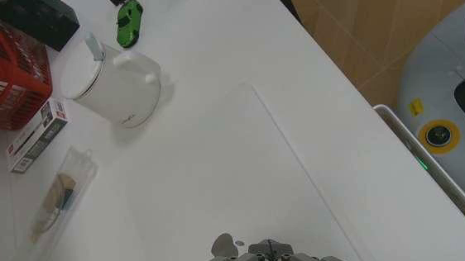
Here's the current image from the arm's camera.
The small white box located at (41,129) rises 1 inch from the work surface.
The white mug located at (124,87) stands 4 inches high.
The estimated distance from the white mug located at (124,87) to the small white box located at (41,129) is 10 inches.
